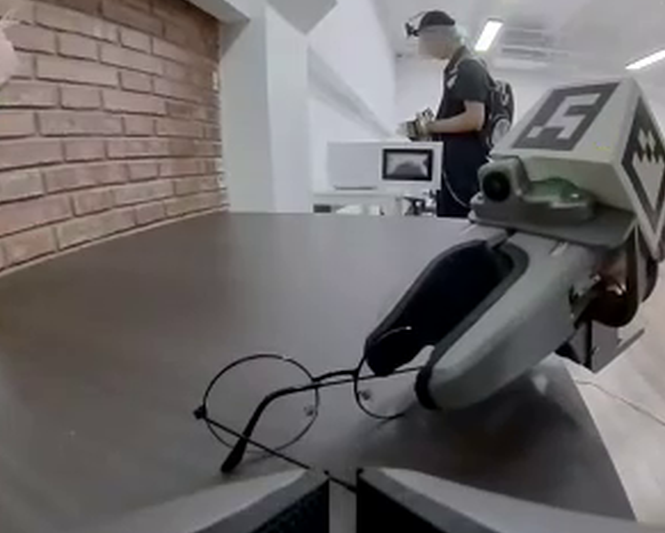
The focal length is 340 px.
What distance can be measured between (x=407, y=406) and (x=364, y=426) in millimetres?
31

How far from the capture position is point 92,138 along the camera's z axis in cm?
71.3

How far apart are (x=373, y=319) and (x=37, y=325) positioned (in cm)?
35.0

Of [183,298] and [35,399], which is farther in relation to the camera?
[183,298]

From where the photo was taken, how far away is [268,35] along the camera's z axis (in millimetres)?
1132

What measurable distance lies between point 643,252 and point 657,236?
0.046ft

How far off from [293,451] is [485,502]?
11.1cm

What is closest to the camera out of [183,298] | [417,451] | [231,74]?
[417,451]

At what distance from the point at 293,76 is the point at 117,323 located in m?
1.38

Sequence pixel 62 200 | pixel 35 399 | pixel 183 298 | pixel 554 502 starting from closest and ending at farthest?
pixel 554 502
pixel 35 399
pixel 183 298
pixel 62 200

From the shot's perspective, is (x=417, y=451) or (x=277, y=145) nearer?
(x=417, y=451)

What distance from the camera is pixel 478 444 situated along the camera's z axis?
0.503ft

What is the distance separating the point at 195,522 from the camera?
0.225 ft

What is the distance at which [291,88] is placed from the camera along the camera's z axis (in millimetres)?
1365

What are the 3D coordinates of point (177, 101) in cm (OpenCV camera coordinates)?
(-49.4, -52.7, 99.6)

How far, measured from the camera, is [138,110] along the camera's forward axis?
2.769 ft

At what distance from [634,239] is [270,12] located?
142.4 centimetres

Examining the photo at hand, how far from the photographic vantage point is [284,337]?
10.83 inches

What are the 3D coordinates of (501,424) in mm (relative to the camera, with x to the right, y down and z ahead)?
(94, 87, 165)

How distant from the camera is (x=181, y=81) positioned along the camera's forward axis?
3.284 ft

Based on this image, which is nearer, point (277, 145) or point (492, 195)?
point (492, 195)

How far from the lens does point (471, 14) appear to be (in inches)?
155.62

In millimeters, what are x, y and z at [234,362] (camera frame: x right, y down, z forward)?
(-72, 69, 239)
